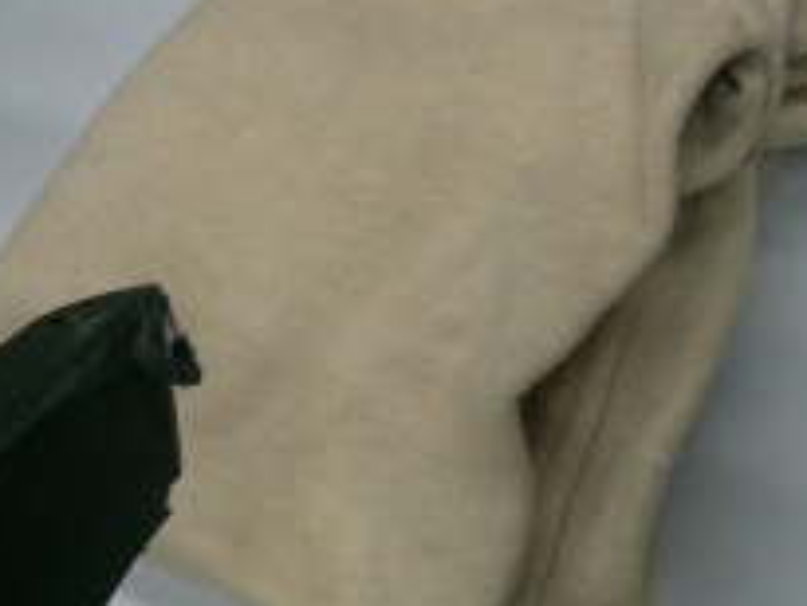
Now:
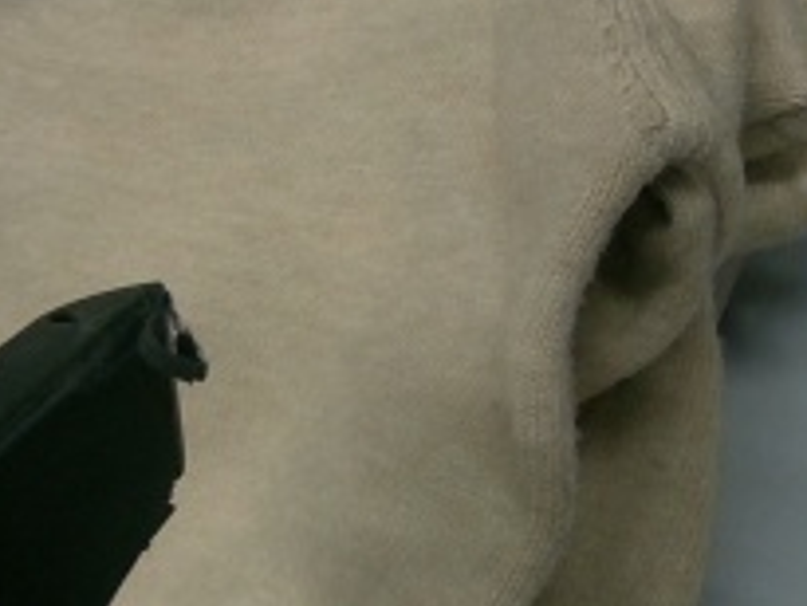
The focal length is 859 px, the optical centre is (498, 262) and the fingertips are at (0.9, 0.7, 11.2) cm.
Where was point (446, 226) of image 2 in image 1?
[593, 99]
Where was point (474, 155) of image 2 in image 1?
[616, 59]
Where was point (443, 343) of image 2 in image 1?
[589, 160]
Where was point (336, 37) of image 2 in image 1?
out of view
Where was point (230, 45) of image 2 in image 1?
out of view
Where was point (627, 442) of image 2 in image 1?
[694, 243]
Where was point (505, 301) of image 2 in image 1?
[631, 136]
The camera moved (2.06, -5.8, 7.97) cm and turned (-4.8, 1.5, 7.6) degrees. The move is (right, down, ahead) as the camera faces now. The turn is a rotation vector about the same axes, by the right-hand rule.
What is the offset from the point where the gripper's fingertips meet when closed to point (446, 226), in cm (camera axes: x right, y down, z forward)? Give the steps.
Same point in image 1: (593, 99)
Lens distortion: small
Corrected for the turn = (593, 99) rotated by (4.8, -1.5, -7.6) degrees = (544, 14)
Parallax in y = 14 - 226 = -212 px
Pixels from centre = 14 - 262 = -248 px
Depth = (focal length * move down - pixels from centre * move ahead) / parallax = (859 * (-5.8) - (-248) * 7.97) / (-212) = (-4982.2 - (-1976.56)) / (-212) = -3005.64 / (-212) = 14.2 cm
Right of the camera = (x - centre x) * depth / focal length = (446 - 498) * 14.2 / 859 = -0.9 cm
Down from the camera = (y - centre y) * depth / focal length = (226 - 262) * 14.2 / 859 = -0.6 cm
Offset = (right, down, depth) - fingertips = (-0.9, -0.6, 14.2) - (0.9, 0.7, 11.2) = (-1.8, -1.3, 3.0) cm
Between the fingers? no
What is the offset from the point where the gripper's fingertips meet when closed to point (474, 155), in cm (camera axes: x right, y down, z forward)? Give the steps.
Same point in image 1: (616, 59)
Lens distortion: small
Corrected for the turn = (616, 59) rotated by (4.8, -1.5, -7.6) degrees = (563, -31)
Parallax in y = -31 - 155 = -186 px
Pixels from centre = -31 - 262 = -293 px
Depth = (focal length * move down - pixels from centre * move ahead) / parallax = (859 * (-5.8) - (-293) * 7.97) / (-186) = (-4982.2 - (-2335.21)) / (-186) = -2646.99 / (-186) = 14.2 cm
Right of the camera = (x - centre x) * depth / focal length = (474 - 498) * 14.2 / 859 = -0.4 cm
Down from the camera = (y - centre y) * depth / focal length = (155 - 262) * 14.2 / 859 = -1.8 cm
Offset = (right, down, depth) - fingertips = (-0.4, -1.8, 14.2) - (0.9, 0.7, 11.2) = (-1.3, -2.5, 3.0) cm
Between the fingers? no
